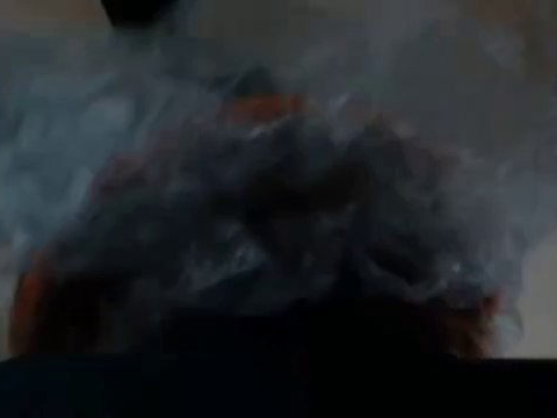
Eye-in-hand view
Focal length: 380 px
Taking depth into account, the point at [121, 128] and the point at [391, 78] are 117 millimeters apart.
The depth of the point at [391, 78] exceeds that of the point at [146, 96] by 33 millimeters.
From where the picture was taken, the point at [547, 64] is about 196 millimeters away.
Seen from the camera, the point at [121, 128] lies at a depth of 136 millimeters.
